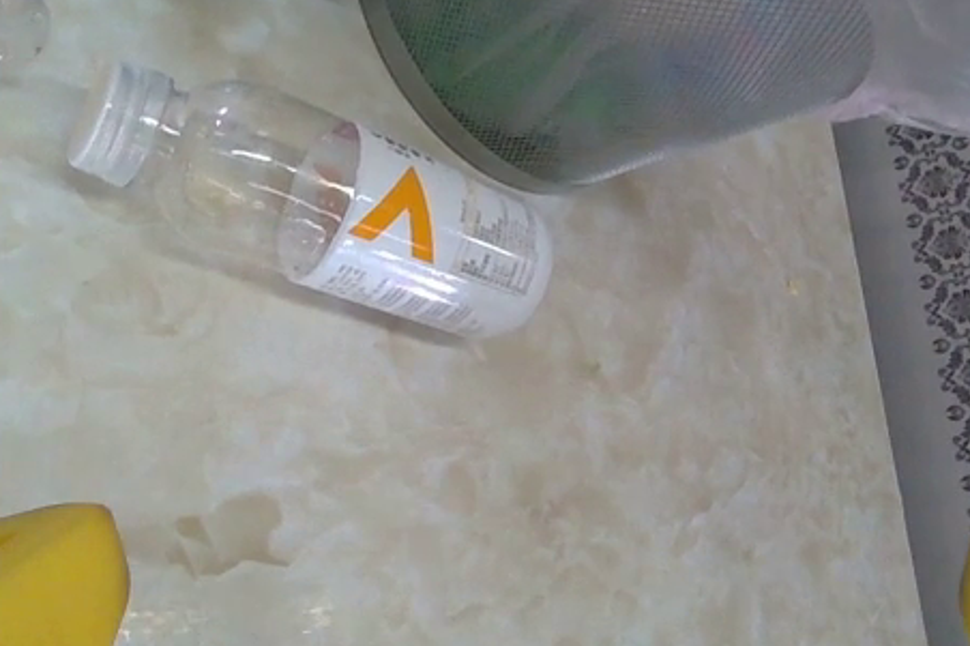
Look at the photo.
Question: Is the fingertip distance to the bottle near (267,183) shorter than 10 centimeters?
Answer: no

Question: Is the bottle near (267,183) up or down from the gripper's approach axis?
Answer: down

